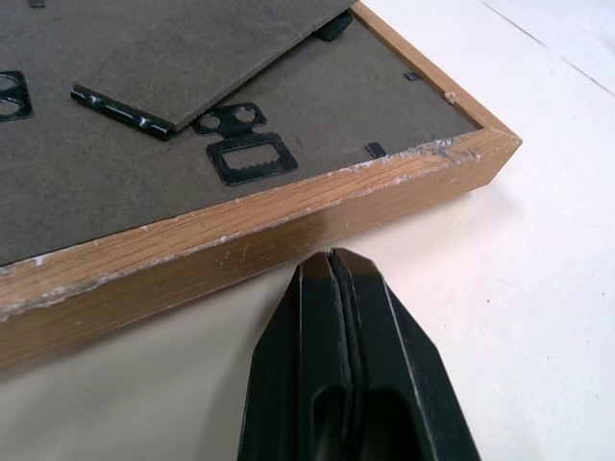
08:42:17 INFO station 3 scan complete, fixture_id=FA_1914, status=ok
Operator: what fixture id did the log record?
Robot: FA_1914
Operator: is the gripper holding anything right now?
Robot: no, its dark fingers look closed together with nothing between them.
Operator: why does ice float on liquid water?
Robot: ice is less dense than liquid water because water expands when it freezes.
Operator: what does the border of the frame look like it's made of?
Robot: wood, or something wood-look
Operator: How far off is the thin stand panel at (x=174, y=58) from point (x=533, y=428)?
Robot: I'd say 0.15 m.
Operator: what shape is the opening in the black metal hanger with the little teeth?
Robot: it's roughly a rectangle with a jagged, toothed edge.
